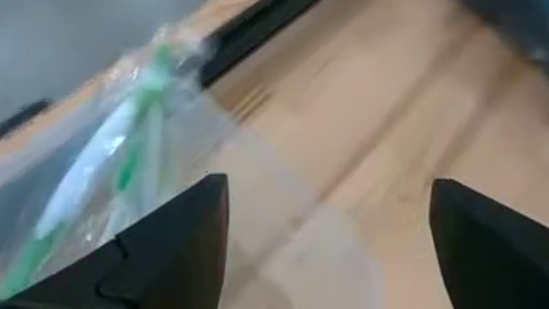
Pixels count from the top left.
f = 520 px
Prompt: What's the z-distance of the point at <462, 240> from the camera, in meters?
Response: 0.091

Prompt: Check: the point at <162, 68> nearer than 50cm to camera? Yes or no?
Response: yes

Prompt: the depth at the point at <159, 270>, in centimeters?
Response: 6.9

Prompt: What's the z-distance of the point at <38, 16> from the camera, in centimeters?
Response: 125.9

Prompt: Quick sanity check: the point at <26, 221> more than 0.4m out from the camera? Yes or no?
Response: no

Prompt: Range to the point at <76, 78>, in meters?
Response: 1.226

